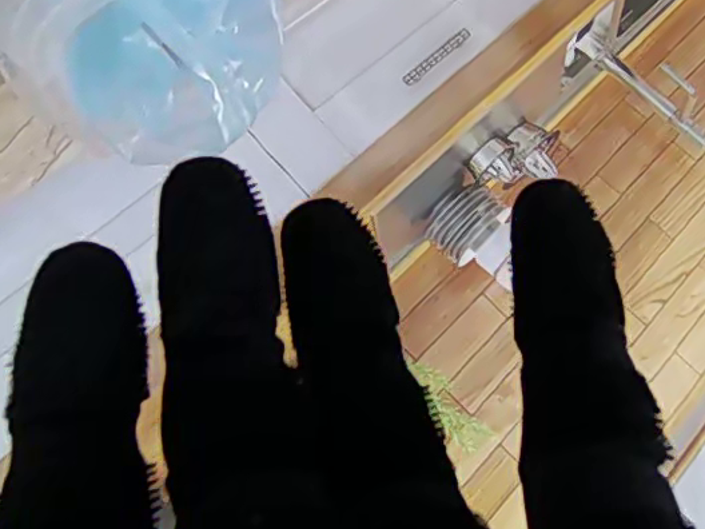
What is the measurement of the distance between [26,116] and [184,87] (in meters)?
0.18

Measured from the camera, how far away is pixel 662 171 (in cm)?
65.5

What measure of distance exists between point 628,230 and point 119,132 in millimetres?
498

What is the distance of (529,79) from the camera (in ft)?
2.12

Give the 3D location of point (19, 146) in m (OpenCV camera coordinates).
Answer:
(-0.183, -0.067, 0.419)

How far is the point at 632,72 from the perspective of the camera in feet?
2.20

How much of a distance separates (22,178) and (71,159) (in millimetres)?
43

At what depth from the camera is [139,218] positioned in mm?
529

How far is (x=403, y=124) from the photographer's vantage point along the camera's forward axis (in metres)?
0.60

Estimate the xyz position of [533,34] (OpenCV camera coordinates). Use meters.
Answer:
(0.169, -0.214, 0.654)

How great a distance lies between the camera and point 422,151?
60.1cm

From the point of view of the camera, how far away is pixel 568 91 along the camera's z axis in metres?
0.66

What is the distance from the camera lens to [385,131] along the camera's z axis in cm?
59.9

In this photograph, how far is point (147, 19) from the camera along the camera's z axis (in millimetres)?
224

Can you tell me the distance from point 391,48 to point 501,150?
12.8 centimetres

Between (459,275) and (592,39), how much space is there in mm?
279

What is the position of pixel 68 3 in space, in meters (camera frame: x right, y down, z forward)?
(-0.071, -0.066, 0.186)

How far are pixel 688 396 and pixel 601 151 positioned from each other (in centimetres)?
22.7
